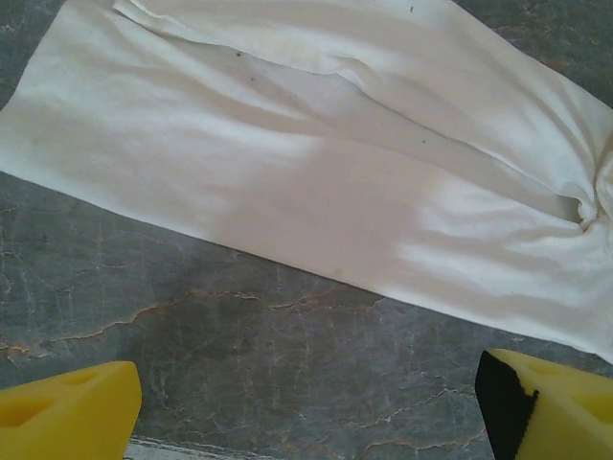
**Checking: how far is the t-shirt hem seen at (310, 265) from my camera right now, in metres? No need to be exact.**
0.24 metres

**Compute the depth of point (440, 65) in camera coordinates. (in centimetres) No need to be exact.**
30 centimetres

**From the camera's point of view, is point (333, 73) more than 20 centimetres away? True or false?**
true

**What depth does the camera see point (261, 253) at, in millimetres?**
235 millimetres

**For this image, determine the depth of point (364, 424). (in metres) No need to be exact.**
0.25 metres

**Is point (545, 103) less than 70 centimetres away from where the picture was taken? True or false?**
true

